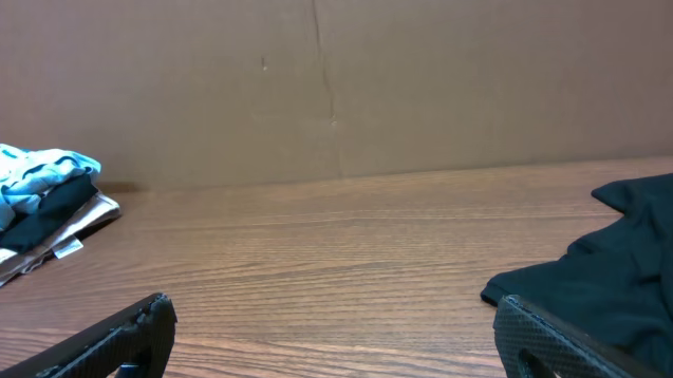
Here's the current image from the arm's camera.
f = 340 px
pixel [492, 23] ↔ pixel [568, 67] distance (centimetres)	13.4
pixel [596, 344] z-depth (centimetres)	6.5
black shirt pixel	[622, 262]
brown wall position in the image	[337, 82]
